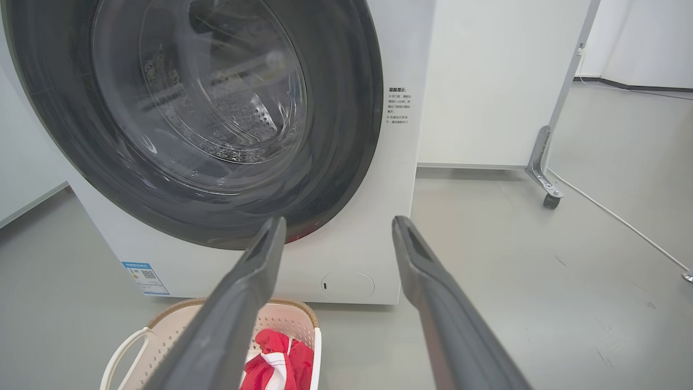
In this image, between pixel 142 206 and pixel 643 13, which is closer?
pixel 142 206

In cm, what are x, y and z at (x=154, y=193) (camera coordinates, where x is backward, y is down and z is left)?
(-46.5, -0.2, 32.9)

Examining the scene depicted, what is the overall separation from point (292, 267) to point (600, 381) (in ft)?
2.052

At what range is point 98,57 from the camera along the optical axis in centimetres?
38.1

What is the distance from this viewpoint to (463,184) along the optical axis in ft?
3.838

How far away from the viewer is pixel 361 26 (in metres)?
0.332

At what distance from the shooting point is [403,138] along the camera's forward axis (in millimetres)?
412

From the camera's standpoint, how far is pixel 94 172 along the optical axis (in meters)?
0.441

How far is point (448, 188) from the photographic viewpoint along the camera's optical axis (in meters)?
1.148

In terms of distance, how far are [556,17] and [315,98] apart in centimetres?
93.7

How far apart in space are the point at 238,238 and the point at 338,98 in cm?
28.9

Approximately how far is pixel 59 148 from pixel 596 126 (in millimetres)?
2488

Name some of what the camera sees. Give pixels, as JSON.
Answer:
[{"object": "white cable", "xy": [619, 218]}]

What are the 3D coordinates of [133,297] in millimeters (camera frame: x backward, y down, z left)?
(-681, 267, 558)

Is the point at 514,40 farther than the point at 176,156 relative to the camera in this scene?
Yes

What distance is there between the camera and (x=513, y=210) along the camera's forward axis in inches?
38.54

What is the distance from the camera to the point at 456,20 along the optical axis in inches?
34.89

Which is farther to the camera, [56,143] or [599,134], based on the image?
[599,134]
